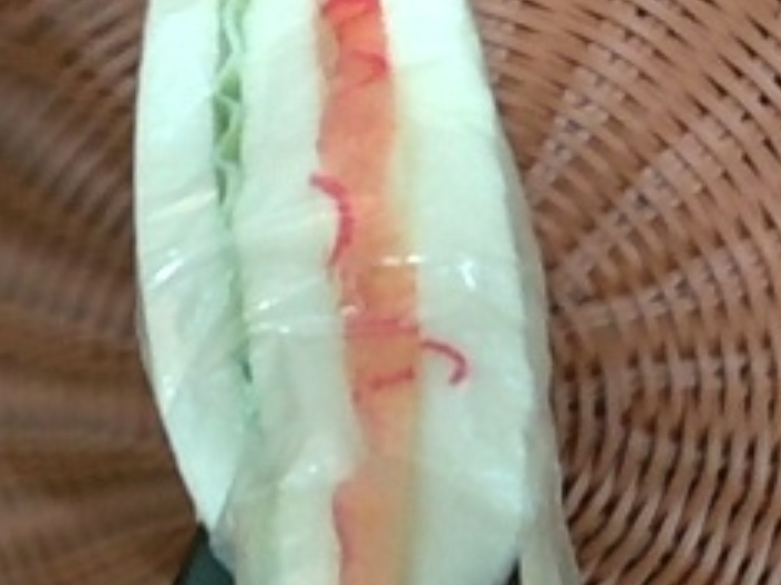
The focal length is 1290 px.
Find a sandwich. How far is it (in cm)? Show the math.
Pixel: (334, 327)
Edge pixels: (168, 430), (545, 402)
Size in the image = √((545 - 168)² + (430 - 402)²) = 378 px
Actual size ≈ 4.4 cm
Distance from the camera = focal length · actual size / size in the image = 1290 · 4.4 / 378 = 15.0 cm
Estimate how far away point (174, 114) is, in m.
0.16
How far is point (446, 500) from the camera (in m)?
0.14
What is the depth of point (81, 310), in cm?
25.7
